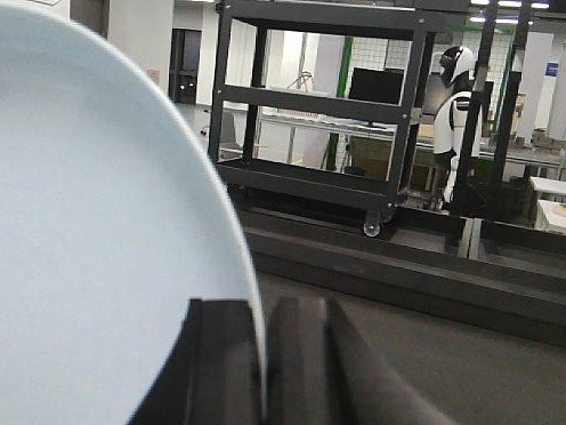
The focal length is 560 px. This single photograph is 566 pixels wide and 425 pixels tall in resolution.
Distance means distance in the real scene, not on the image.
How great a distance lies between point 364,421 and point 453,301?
1040 millimetres

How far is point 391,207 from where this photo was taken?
1.750m

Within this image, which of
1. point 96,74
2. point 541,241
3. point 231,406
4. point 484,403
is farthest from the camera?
point 541,241

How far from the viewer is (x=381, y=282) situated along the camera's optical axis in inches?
43.45

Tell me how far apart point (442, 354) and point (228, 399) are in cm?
91.1

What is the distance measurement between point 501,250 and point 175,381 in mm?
1711

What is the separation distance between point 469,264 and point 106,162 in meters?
1.131

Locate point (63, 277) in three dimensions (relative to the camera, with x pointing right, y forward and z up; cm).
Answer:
(-5.9, 15.1, -1.7)

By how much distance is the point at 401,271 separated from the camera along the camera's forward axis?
3.545 ft

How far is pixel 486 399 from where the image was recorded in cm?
81.3

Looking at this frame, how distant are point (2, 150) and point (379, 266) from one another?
98.4 cm

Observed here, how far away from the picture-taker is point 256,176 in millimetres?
1906

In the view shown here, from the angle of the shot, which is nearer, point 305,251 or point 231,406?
point 231,406

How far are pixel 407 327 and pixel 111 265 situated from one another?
3.068 ft

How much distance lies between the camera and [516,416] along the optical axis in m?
0.777

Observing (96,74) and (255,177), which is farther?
(255,177)

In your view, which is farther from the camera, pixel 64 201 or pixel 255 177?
pixel 255 177

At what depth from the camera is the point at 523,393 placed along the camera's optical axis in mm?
839

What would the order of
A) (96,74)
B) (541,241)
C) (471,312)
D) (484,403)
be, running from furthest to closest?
(541,241) → (471,312) → (484,403) → (96,74)

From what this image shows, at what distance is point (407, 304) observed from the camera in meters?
1.096

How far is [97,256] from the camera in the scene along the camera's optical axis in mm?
148

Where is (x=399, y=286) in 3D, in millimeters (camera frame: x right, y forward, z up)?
(221, 1091, -139)

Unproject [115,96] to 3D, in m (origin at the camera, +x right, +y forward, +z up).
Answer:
(-0.042, 0.139, 0.029)
